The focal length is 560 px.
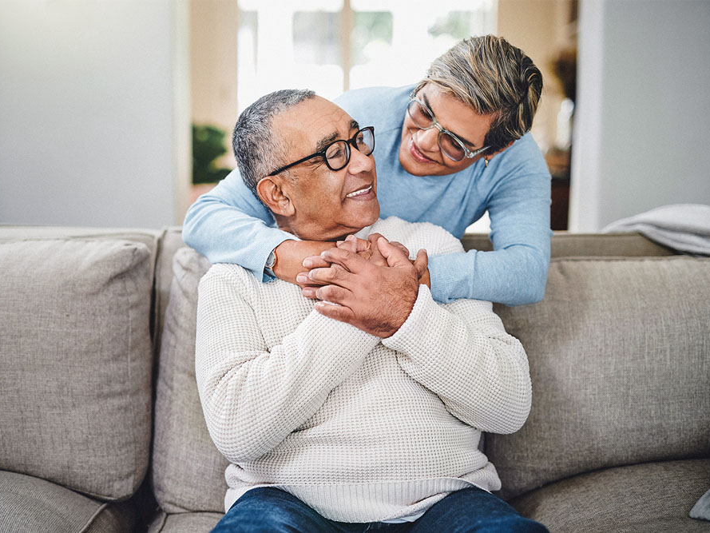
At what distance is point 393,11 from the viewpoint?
19.5 feet

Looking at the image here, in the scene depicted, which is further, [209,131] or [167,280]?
[209,131]

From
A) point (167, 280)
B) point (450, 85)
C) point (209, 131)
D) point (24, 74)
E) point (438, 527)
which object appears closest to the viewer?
point (438, 527)

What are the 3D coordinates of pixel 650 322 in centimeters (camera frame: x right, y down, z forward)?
(73, 14, 140)

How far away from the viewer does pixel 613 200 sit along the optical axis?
11.6ft

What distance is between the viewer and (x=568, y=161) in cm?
554

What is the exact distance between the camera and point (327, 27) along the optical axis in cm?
590

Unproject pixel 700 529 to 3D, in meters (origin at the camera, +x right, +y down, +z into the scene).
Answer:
(0.67, 0.51, 1.10)

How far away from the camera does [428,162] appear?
4.45 ft

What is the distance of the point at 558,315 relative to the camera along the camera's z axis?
4.63 ft

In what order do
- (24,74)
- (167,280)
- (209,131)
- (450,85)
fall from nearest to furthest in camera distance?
(450,85), (167,280), (24,74), (209,131)

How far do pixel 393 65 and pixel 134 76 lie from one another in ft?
11.3

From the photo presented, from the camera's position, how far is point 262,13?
5.91 m

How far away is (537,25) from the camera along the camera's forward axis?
6.04 m

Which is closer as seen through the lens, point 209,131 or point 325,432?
point 325,432

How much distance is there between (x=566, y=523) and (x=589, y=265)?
660mm

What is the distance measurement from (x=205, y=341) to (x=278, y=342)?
143mm

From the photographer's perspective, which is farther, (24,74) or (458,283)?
(24,74)

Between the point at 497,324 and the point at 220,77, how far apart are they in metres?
5.49

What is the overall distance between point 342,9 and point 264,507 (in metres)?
5.65

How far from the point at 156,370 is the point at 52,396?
279 mm

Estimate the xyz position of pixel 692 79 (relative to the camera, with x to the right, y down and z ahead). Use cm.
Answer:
(206, -114, 347)

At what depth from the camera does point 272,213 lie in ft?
4.35
